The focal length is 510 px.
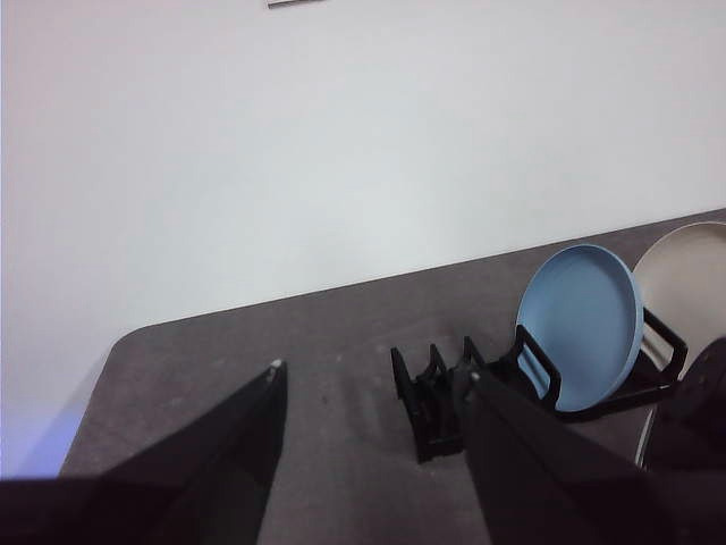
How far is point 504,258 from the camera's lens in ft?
3.106

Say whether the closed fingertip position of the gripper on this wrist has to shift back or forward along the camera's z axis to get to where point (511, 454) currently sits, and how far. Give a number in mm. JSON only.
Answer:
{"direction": "back", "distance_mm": 40}

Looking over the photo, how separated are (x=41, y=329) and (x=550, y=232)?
0.915 m

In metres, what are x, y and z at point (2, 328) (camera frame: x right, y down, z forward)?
(-0.620, 0.093, 0.868)

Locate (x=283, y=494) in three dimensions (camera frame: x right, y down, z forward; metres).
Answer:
(-0.100, 0.249, 0.582)

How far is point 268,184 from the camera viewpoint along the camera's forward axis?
0.834 metres

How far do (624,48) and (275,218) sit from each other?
24.52 inches

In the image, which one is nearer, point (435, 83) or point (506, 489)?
point (506, 489)

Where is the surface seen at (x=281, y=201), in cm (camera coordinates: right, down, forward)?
(-14.8, -11.9, 85.0)

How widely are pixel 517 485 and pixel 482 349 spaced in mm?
672

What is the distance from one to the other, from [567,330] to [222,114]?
0.576 metres

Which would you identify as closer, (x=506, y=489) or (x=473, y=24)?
(x=506, y=489)

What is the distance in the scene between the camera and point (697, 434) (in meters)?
0.250

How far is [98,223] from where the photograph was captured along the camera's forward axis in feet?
2.685

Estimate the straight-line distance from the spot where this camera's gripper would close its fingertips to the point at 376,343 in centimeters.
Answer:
65.8

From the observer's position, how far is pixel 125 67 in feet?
2.389

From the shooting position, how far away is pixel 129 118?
2.487ft

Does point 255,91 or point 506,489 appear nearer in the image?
point 506,489

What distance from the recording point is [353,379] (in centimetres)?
72.6

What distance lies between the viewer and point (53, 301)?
864 millimetres

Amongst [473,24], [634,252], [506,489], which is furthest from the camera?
[634,252]

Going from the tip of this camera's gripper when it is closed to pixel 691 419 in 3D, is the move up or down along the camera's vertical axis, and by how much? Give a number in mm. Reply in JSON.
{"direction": "down", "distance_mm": 46}

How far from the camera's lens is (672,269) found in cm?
67.8

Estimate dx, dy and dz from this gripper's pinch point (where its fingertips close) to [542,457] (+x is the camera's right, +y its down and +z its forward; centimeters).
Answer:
(2.8, 0.3, -4.9)

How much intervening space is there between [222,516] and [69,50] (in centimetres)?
81.0

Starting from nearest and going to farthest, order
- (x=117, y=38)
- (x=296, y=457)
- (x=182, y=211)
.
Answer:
(x=296, y=457) → (x=117, y=38) → (x=182, y=211)

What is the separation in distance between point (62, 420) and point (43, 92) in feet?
1.946
